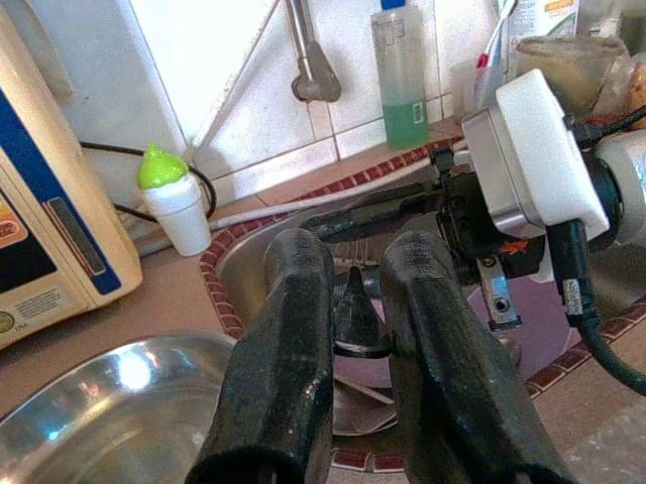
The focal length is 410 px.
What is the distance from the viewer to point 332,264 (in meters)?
0.100

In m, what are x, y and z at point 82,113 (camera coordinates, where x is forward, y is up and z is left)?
(0.414, 0.133, 0.251)

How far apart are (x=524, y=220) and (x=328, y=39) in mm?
456

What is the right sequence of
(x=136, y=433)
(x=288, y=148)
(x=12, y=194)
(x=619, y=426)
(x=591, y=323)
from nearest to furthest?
(x=591, y=323) → (x=619, y=426) → (x=136, y=433) → (x=12, y=194) → (x=288, y=148)

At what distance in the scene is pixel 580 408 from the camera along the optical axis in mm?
203

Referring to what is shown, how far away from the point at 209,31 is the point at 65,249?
286mm

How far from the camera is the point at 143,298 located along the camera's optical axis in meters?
0.367

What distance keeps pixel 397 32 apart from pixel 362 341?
1.622 feet

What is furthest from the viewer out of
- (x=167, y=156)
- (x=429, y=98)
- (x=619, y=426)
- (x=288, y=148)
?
(x=429, y=98)

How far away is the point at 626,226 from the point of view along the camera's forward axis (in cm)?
16.2

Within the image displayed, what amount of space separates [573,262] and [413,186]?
10.0cm

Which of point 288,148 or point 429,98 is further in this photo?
point 429,98

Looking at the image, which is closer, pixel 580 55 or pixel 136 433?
pixel 136 433

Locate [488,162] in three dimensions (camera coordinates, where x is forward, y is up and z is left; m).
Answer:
(0.138, 0.027, -0.055)

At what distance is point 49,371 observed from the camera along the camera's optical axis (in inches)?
11.98

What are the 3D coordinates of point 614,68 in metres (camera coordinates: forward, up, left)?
(0.462, 0.201, -0.332)

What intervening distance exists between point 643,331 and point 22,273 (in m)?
0.414

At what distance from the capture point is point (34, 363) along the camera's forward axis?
31.5cm

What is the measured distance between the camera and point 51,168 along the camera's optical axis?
0.932ft

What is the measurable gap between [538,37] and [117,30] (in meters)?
0.519

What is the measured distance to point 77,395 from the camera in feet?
0.809

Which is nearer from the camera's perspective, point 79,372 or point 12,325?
point 79,372

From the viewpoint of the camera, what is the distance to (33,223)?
289 millimetres
